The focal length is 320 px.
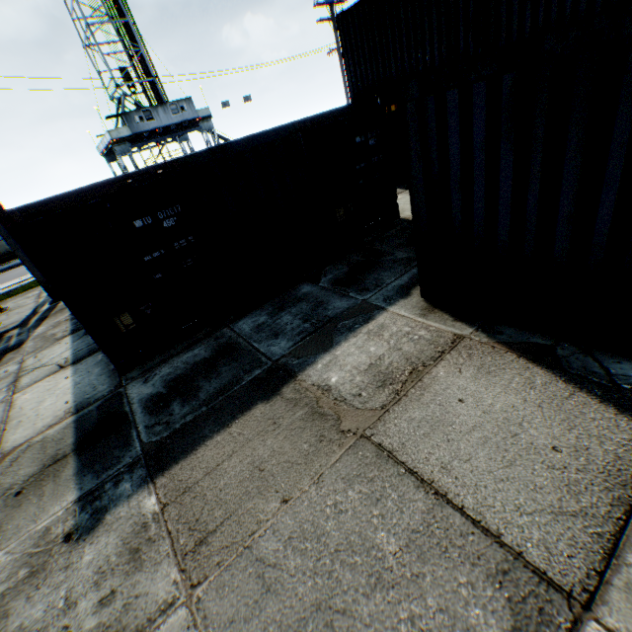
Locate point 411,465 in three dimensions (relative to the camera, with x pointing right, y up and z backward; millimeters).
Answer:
(908, -1425, -3010)

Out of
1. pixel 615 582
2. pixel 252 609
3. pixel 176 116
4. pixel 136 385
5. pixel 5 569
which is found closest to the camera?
pixel 615 582

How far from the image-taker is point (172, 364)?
5.68 m

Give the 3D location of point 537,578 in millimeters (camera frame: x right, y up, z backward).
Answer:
(1502, -1776, -2141)

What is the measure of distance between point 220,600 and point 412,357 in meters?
3.15

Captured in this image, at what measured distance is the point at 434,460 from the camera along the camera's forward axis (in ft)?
9.80

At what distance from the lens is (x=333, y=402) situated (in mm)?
3928

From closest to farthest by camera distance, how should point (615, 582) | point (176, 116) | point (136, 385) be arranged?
point (615, 582) → point (136, 385) → point (176, 116)

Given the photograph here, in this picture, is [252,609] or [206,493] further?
[206,493]

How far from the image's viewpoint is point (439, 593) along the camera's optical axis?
2.21 metres

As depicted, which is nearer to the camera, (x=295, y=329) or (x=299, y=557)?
(x=299, y=557)

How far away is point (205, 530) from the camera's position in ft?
9.88

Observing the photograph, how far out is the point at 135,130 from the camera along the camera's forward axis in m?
30.2

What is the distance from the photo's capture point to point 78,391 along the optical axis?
18.9ft

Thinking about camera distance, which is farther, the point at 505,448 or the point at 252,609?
the point at 505,448

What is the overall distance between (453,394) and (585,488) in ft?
4.25

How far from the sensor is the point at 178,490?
11.4ft

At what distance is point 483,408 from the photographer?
3311 millimetres

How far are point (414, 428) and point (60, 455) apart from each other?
4.82m

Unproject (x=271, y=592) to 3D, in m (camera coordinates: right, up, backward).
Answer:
(-0.35, -2.16, -2.47)

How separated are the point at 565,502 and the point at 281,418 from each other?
2.79 metres

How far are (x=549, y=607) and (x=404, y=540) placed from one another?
94 cm

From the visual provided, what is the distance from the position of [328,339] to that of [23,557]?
4273 millimetres
